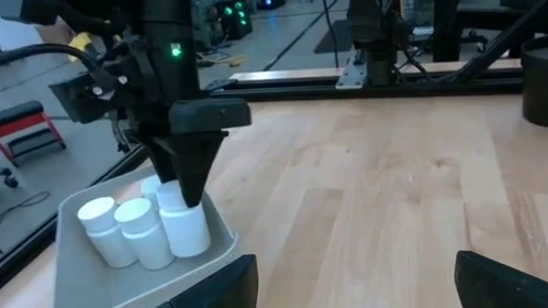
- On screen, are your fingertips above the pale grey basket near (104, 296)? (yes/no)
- Yes.
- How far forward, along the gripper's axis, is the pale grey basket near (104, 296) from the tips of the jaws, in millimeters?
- 203 millimeters in the pointing direction.
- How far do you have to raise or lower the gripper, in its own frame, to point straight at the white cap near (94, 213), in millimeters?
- Move 74 millimeters down.
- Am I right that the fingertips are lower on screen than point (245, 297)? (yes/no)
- No.
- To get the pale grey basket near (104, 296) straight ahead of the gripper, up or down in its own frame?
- Go down.
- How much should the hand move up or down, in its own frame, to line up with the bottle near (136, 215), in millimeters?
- It's 74 millimeters down in the gripper's frame.
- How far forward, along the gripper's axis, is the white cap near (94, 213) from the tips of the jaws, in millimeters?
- 227 millimeters in the pointing direction.
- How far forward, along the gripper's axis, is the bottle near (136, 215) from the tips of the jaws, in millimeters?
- 222 millimeters in the pointing direction.
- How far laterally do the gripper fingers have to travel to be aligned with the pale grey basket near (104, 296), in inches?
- Approximately 9.0 inches left.
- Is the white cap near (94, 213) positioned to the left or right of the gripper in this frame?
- Looks like left.
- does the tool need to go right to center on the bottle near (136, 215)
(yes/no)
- no
